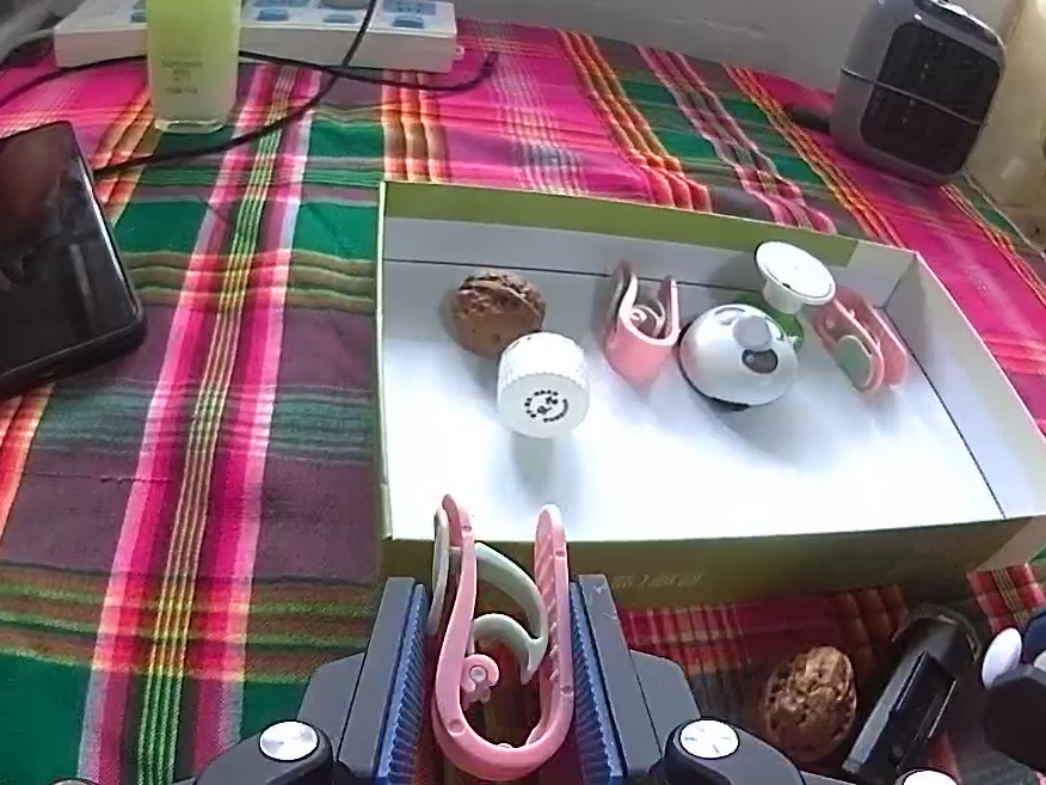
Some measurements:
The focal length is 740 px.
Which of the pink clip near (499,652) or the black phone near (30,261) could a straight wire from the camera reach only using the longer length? the black phone
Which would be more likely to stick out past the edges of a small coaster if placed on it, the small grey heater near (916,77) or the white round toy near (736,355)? the small grey heater
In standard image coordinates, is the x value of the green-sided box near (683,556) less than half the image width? no
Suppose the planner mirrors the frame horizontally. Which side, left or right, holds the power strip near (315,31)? right
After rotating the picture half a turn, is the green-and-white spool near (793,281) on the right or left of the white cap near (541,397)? left
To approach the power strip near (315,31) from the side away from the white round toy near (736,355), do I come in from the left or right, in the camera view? left
